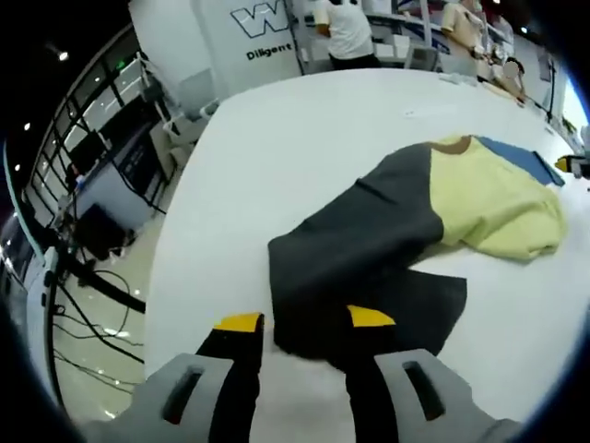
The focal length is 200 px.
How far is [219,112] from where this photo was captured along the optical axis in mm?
579

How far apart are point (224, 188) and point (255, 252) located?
0.421 feet

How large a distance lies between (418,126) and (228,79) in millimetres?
2385

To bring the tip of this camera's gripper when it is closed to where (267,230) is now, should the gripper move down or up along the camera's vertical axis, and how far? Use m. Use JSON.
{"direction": "up", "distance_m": 0.041}

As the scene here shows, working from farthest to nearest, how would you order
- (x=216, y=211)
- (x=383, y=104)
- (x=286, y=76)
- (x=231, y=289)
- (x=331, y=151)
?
(x=286, y=76), (x=383, y=104), (x=331, y=151), (x=216, y=211), (x=231, y=289)

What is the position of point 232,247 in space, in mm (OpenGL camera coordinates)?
(-71, -28, -201)

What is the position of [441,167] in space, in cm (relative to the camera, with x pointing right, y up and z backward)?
(18.6, 7.0, -20.1)

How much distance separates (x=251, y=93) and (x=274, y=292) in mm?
792

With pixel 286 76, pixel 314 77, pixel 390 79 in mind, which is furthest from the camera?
pixel 286 76

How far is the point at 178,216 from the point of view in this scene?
0.256 m

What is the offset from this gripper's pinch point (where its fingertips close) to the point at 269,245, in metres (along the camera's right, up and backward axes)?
(-0.025, 0.028, -0.055)

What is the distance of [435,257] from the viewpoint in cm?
14.7

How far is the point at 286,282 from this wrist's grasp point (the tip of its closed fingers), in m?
0.014

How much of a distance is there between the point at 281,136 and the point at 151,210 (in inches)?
72.86

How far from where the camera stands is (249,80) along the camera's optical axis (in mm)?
1874

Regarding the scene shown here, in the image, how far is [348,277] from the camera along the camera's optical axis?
0.131 m

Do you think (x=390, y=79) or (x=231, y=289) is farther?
(x=390, y=79)

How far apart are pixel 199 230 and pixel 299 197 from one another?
0.438 ft

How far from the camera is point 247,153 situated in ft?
1.044

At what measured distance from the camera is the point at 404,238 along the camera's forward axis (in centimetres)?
13.5

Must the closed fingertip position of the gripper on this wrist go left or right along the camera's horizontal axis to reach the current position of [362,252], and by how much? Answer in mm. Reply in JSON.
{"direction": "right", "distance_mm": 48}

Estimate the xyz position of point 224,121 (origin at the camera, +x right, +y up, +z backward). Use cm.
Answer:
(-21.4, 28.6, -48.0)

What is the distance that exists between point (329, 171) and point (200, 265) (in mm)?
193

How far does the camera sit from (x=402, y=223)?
15.1cm

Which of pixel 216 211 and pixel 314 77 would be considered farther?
pixel 314 77

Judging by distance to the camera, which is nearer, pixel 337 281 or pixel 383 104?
pixel 337 281

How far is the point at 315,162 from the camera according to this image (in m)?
0.261
